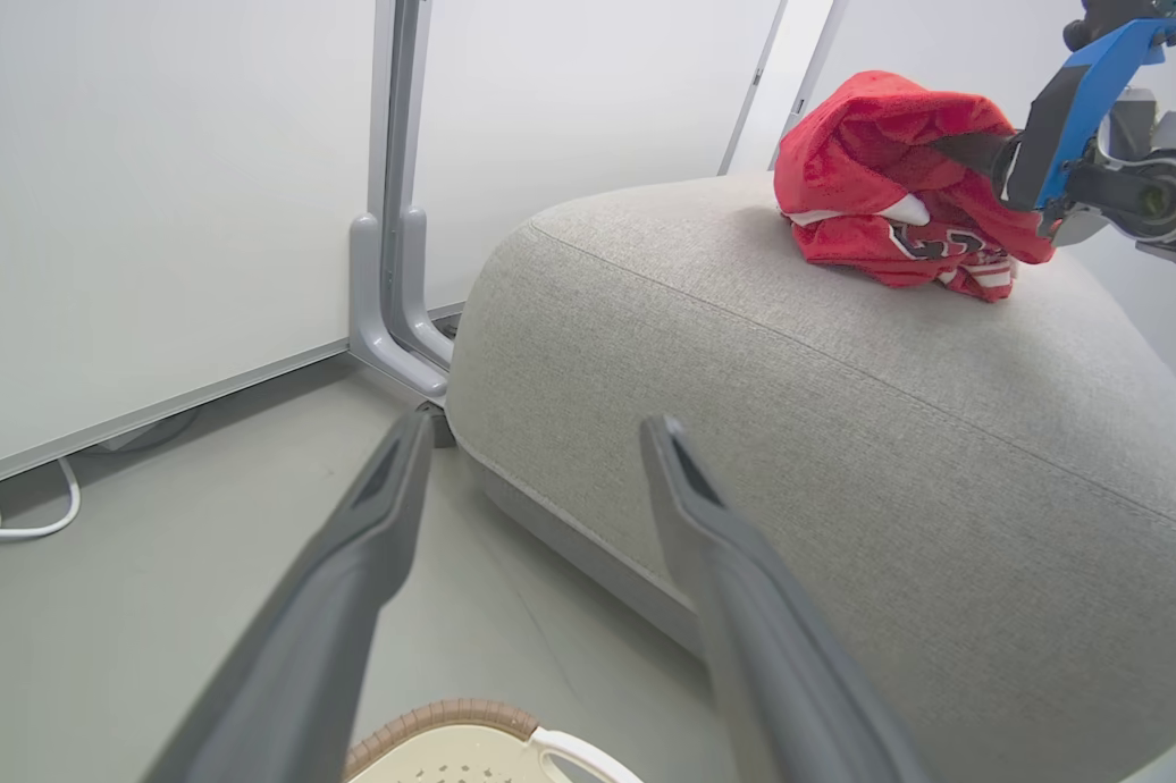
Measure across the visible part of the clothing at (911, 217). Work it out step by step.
Physical span ≈ 12.9 cm
Opposite edges: (894, 286), (944, 91)
Span in the image = √((944 - 894)² + (286 - 91)²) = 201 px
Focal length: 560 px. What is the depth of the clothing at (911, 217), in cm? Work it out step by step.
Depth = focal length · physical span / span in the image = 560 · 12.9 / 201 = 35.9 cm
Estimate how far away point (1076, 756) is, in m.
0.296
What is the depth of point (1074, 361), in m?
0.344
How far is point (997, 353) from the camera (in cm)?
33.6
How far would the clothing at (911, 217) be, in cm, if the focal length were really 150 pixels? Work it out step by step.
Depth = focal length · physical span / span in the image = 150 · 12.9 / 201 = 9.6 cm
